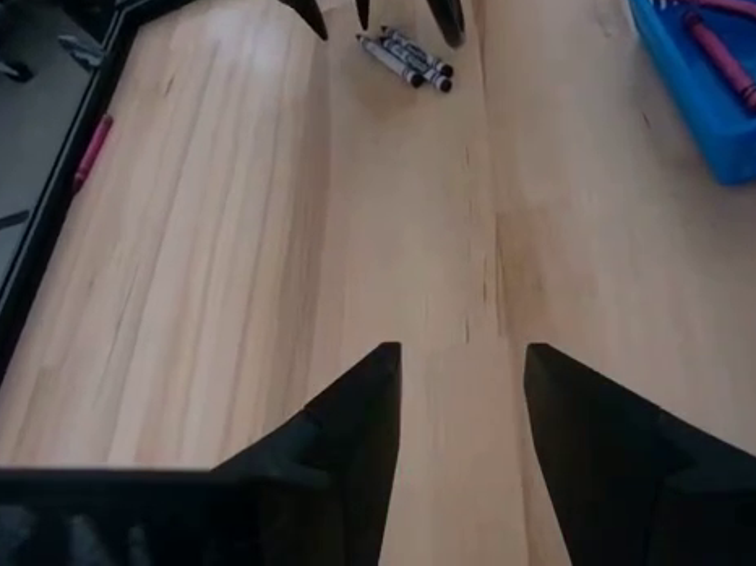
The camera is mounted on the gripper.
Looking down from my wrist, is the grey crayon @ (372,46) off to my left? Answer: yes
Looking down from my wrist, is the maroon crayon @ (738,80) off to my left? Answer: no
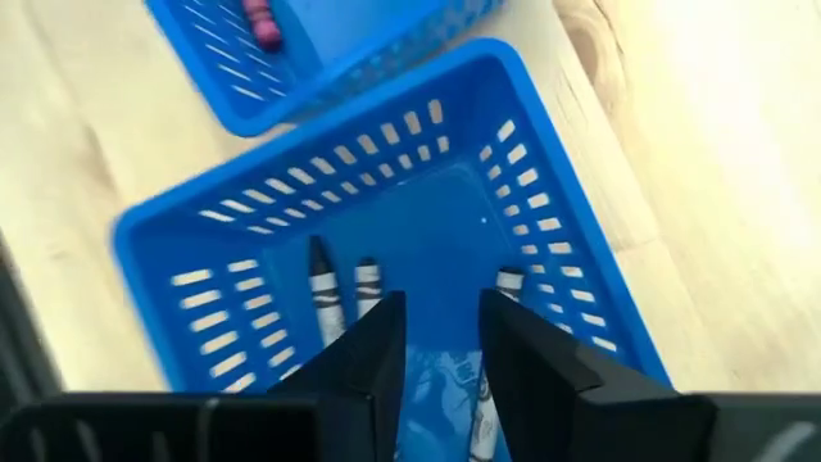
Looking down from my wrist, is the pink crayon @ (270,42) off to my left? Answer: yes
